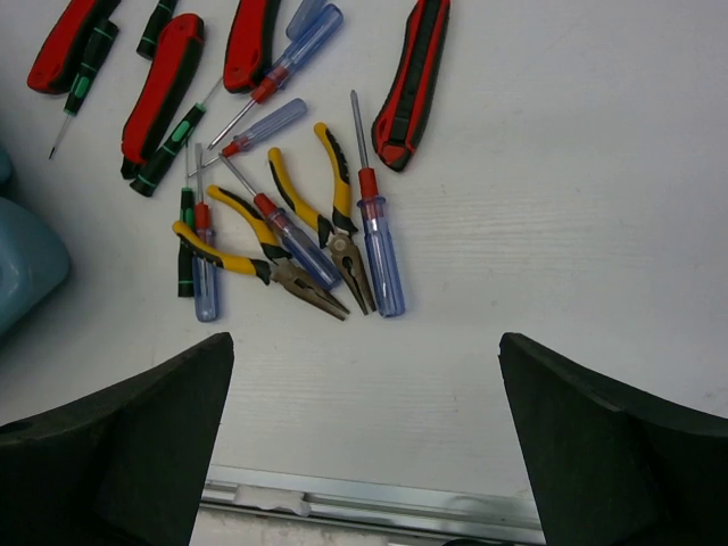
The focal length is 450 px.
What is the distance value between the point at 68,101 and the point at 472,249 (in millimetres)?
411

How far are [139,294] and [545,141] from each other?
37.7 centimetres

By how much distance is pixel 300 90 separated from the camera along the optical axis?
388mm

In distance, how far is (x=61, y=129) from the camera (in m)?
0.443

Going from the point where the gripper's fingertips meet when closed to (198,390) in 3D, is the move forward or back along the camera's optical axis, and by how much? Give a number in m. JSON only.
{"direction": "back", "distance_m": 0.028}

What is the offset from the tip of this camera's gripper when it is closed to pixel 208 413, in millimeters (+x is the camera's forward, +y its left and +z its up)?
(-22, 44, -16)

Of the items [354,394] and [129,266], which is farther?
[129,266]

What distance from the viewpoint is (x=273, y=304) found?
1.259 ft

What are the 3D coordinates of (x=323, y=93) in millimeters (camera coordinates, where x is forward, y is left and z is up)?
(383, 39, 157)

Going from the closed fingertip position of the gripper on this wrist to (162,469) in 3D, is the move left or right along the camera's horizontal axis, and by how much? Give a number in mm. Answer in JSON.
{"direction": "left", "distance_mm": 44}

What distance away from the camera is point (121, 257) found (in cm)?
42.1

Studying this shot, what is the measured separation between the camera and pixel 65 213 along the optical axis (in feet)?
1.437

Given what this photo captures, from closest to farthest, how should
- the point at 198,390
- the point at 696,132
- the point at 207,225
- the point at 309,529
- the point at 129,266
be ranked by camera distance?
the point at 198,390, the point at 696,132, the point at 309,529, the point at 207,225, the point at 129,266

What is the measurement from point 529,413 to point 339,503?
11.45 inches

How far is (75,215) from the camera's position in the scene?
435mm

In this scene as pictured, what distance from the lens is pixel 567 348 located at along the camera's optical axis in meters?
0.330

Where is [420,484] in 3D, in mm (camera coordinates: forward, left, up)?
(350, -40, -163)

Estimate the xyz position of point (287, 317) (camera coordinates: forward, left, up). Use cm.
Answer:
(38.1, 7.0, -3.5)

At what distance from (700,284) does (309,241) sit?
0.292 meters

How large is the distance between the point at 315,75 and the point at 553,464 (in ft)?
1.200

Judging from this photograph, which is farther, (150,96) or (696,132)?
(150,96)

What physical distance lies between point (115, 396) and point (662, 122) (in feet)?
1.240

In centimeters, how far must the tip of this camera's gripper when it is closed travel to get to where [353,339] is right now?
22.1

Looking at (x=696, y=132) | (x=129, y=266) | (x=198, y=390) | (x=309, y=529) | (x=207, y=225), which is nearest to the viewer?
(x=198, y=390)

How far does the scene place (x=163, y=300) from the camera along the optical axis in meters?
0.409

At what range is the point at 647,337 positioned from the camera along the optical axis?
319 mm

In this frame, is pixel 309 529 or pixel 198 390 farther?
pixel 309 529
